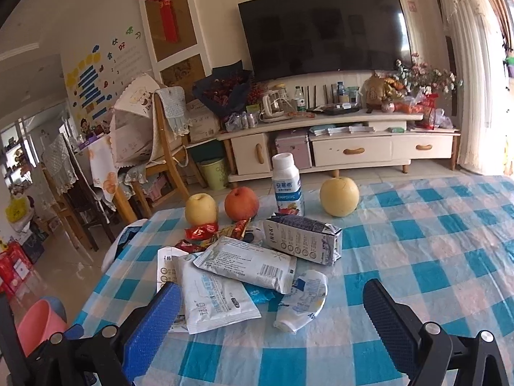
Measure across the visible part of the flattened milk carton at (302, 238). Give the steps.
Physical span ~ 6.8 cm
Edge pixels: (297, 257), (308, 217)
Apparent span = sqrt((308 - 297)**2 + (257 - 217)**2) = 41 px
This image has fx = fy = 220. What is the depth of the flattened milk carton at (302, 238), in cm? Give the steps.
Depth = focal length * physical span / apparent span = 220 * 6.8 / 41 = 36.5 cm
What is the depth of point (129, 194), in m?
1.449
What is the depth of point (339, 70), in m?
1.308
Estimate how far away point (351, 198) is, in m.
0.404
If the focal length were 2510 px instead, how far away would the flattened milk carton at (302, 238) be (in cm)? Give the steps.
Depth = focal length * physical span / apparent span = 2510 * 6.8 / 41 = 416.3 cm
